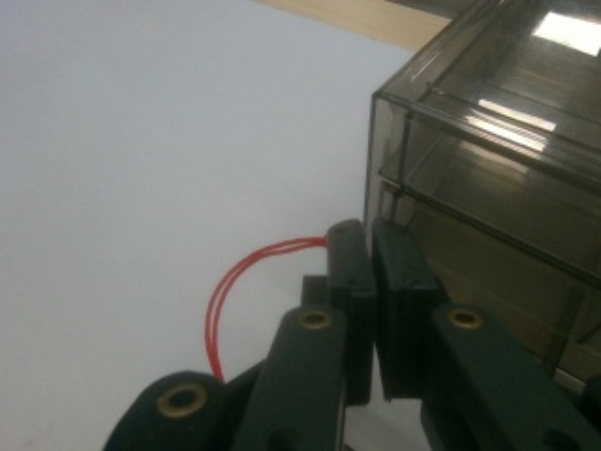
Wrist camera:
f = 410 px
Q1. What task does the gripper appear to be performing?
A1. The gripper appears to be handling a thin red cord or loop.

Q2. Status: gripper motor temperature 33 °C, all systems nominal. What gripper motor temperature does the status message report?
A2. 33 °C

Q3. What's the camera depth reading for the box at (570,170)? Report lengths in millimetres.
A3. 88 millimetres

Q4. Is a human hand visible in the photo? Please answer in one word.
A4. No

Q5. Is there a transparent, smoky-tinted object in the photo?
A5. Yes, a transparent, smoky-tinted object is on the right side.

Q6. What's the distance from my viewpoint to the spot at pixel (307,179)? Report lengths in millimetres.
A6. 236 millimetres

